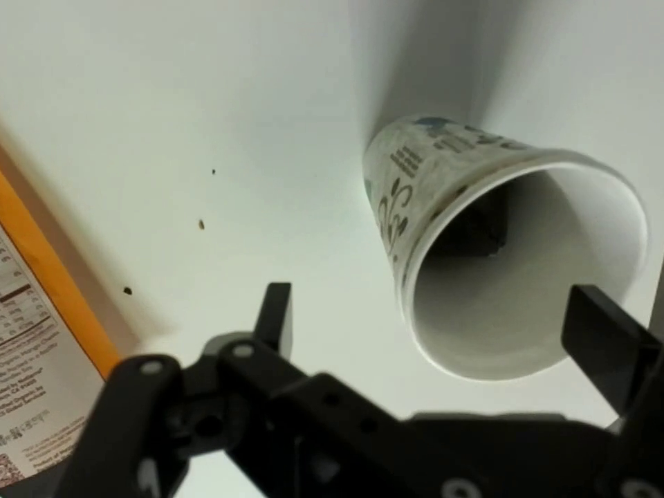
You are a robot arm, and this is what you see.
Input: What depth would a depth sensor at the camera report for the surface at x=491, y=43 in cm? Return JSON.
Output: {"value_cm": 25.9}
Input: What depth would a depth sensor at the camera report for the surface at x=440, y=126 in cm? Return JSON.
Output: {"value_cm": 22.7}
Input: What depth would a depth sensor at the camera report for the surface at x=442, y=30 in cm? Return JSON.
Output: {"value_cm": 25.1}
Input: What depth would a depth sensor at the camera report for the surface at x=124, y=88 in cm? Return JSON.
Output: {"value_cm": 23.7}
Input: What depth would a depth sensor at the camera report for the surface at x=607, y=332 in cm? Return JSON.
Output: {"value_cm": 13.6}
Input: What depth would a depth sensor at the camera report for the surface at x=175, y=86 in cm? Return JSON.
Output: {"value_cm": 24.1}
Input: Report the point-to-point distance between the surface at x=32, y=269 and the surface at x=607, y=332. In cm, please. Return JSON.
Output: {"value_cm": 24.6}
